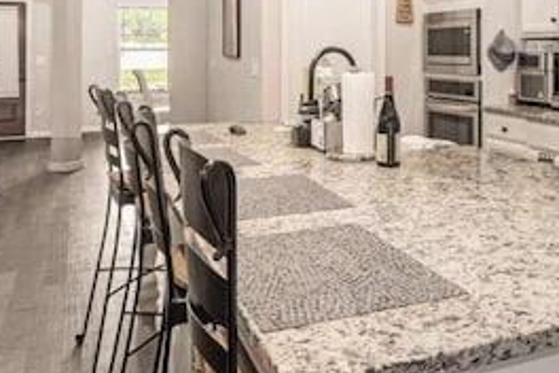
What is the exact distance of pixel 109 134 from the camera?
10.0 feet

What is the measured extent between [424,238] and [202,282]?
515 millimetres

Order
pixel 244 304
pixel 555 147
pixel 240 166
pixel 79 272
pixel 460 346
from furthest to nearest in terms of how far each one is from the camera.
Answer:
1. pixel 79 272
2. pixel 555 147
3. pixel 240 166
4. pixel 244 304
5. pixel 460 346

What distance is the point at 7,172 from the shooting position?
25.7 ft

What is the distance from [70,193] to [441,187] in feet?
17.2

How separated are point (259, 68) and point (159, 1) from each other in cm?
756

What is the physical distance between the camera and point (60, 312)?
3.65 metres

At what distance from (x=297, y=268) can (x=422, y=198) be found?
644mm

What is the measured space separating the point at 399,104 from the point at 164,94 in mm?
8314

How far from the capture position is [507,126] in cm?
407

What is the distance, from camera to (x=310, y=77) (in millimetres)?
3527

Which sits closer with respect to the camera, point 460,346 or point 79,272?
point 460,346

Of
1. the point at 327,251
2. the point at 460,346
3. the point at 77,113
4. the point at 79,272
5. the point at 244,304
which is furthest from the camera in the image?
the point at 77,113

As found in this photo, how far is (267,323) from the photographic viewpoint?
1.02 meters

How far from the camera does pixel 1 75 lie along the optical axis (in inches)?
401

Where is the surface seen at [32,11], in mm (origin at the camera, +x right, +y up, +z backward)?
(-3600, 2629, -9975)

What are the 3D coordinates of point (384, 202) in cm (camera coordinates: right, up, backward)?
(29, -4, -176)

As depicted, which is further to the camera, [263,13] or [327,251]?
[263,13]

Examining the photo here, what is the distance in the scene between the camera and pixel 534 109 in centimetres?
403

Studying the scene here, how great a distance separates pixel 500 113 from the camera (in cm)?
409

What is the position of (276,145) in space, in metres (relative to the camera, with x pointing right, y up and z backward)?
(0.00, 0.19, -2.92)

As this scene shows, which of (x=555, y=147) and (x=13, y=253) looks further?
(x=13, y=253)

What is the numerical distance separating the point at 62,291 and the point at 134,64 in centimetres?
846
